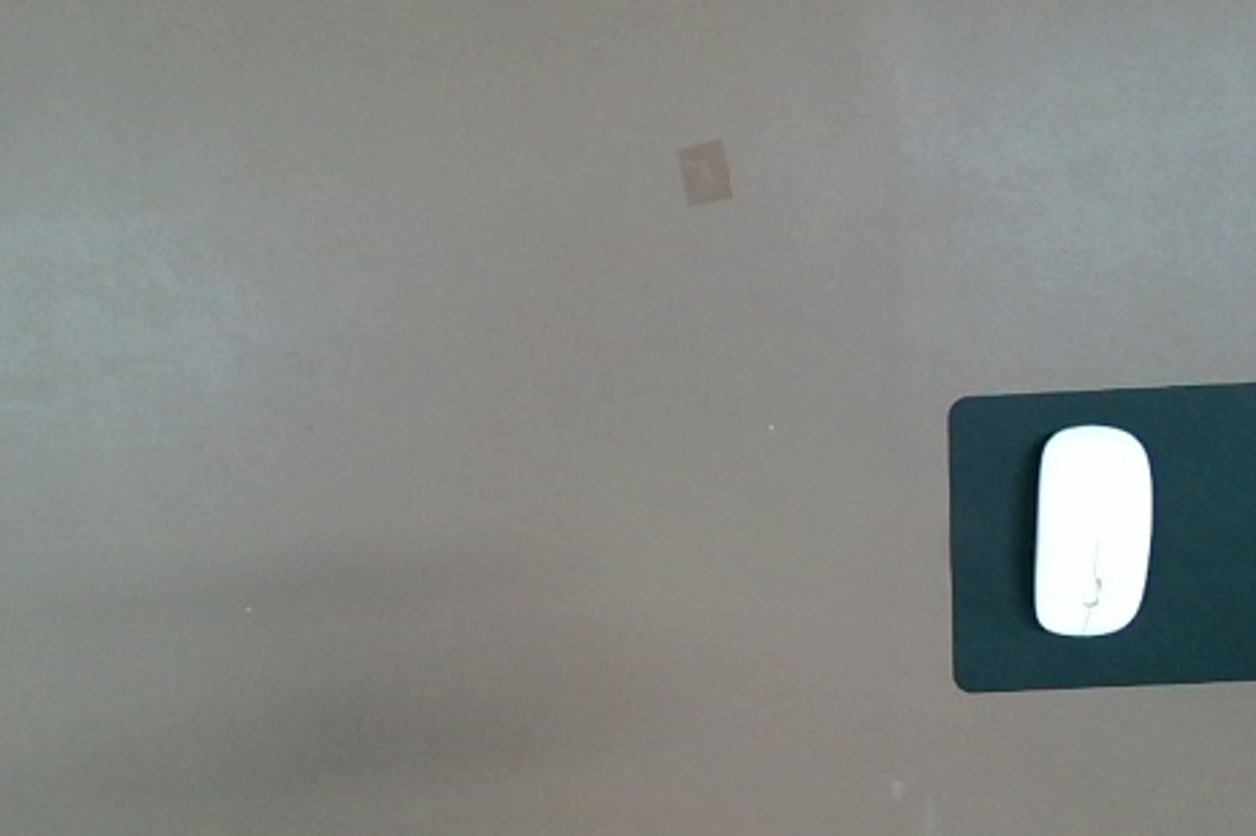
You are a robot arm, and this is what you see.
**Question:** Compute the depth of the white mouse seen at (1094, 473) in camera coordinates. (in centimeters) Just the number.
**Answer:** 54.4

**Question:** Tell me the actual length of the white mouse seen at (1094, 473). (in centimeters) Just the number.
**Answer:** 11.1

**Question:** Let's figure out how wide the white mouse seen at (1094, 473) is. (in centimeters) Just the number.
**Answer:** 5.9

